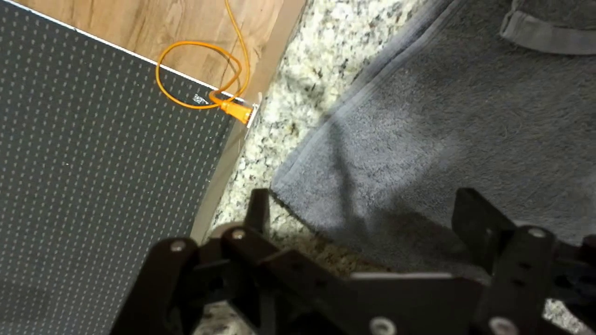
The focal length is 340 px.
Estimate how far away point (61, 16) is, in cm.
95.1
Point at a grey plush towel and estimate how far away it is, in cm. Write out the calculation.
Location: (464, 112)
Edges: (383, 263), (563, 56)
Span in pixels = √((563 - 383)² + (263 - 56)²) = 274 px
True span ≈ 21.5 cm
Depth = focal length · true span / span in pixels = 340 · 21.5 / 274 = 26.7 cm
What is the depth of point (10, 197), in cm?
110.9
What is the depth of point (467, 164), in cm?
28.4
